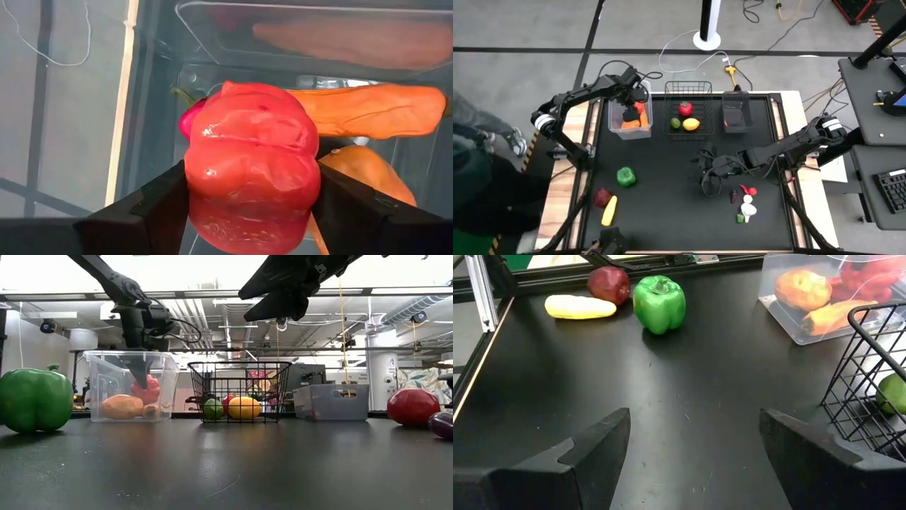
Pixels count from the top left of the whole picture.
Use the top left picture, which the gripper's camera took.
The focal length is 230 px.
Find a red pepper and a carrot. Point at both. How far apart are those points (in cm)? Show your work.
Red pepper: pixel (252, 166), depth ≈ 8.1 cm
Carrot: pixel (368, 112), depth ≈ 14.4 cm
Offset across the image ≈ 8.4 cm
Depth offset = 14.4 - 8.1 = 6.3 cm
Total distance = √(offset across the image² + depth offset²) = √(8.4² + 6.3²) = 10.5 cm
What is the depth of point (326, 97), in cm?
15.1
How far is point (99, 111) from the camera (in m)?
0.22
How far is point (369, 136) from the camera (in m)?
0.15
